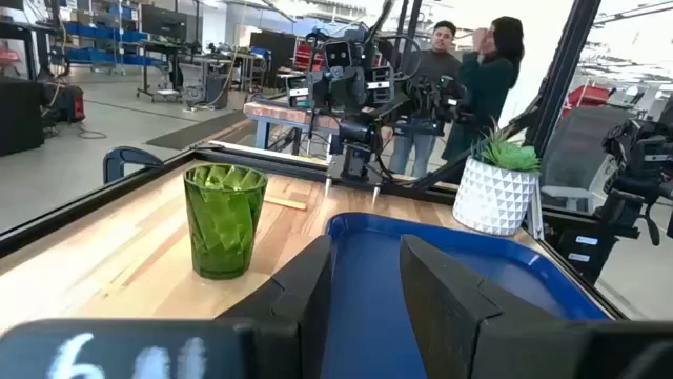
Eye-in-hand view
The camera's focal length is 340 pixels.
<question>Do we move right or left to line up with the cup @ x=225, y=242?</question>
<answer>To grasp the cup @ x=225, y=242, the jaws have to slide left.</answer>
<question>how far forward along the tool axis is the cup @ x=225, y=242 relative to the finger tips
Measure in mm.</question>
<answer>The along-axis distance from the fingertips to the cup @ x=225, y=242 works out to 233 mm.</answer>
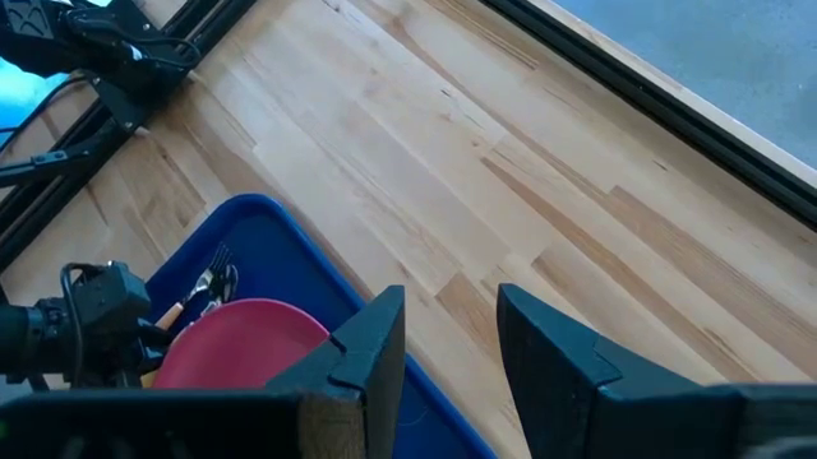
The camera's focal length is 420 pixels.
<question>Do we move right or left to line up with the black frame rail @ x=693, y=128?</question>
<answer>To grasp the black frame rail @ x=693, y=128, the jaws have to slide right.</answer>
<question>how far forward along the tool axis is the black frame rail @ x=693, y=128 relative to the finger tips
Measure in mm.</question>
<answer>The along-axis distance from the fingertips to the black frame rail @ x=693, y=128 works out to 295 mm.</answer>
